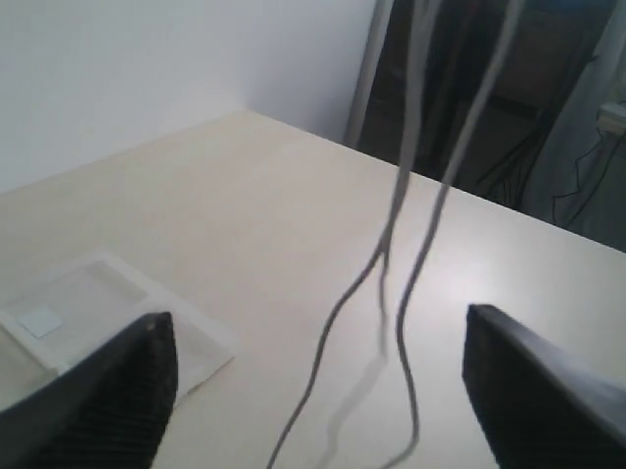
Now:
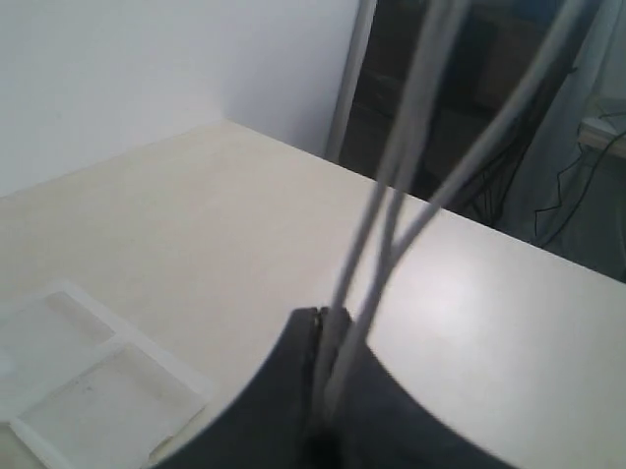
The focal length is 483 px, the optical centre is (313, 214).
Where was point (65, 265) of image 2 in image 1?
[103, 237]
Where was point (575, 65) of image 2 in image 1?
[595, 53]
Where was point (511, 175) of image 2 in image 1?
[531, 163]
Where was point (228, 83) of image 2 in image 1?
[249, 72]
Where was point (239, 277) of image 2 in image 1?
[262, 249]
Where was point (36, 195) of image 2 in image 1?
[75, 176]
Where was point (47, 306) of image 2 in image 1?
[89, 271]
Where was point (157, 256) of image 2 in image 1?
[186, 229]
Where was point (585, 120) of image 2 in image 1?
[604, 106]
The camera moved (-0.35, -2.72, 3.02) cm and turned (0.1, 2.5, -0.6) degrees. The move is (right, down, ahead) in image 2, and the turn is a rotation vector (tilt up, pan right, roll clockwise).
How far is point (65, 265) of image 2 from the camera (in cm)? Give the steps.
Same point in image 1: (103, 237)
Lens distortion: small
Without the rotation = (103, 237) rotated by (-0.1, -2.5, 0.6) degrees = (77, 236)
Disparity in y = 236 − 265 = -29 px
Pixels from centre = 236 − 214 = 22 px
Depth = (focal length × move down − pixels from centre × move ahead) ÷ disparity = (483 × (-2.72) − 22 × 3.02) ÷ (-29) = (-1313.76 − 66.44) ÷ (-29) = -1380.2 ÷ (-29) = 47.6 cm
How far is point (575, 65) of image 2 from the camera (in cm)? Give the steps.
Same point in image 1: (595, 53)
Lens distortion: small
Without the rotation = (595, 53) rotated by (-0.1, -2.5, 0.6) degrees = (569, 61)
Disparity in x = 569 − 575 = -6 px, too small to triangulate
Estimated depth ≈ 142.2 cm
